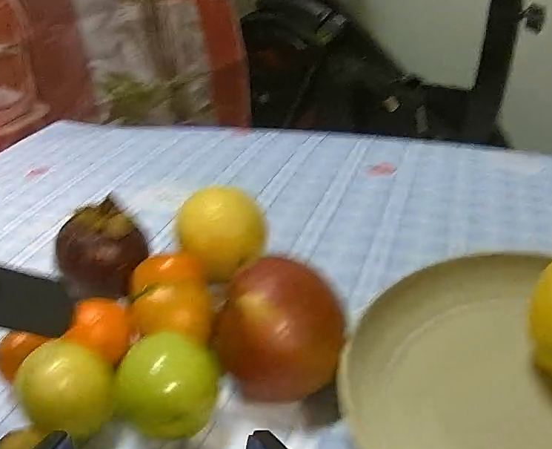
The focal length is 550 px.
| the surface at (442, 30) to the surface at (408, 418) straight line | 130.8 cm |
| the surface at (21, 52) distance from viewpoint | 97.3 cm |
| the surface at (99, 268) camera range | 31.0 cm |
| distance from the surface at (38, 399) to the surface at (99, 268) | 10.6 cm |
| estimated depth of the surface at (294, 101) | 138.3 cm |
| camera-to-surface at (442, 30) distance | 133.8 cm |
| depth to the surface at (524, 445) | 21.3 cm |
| measured depth of the surface at (38, 399) | 21.7 cm |
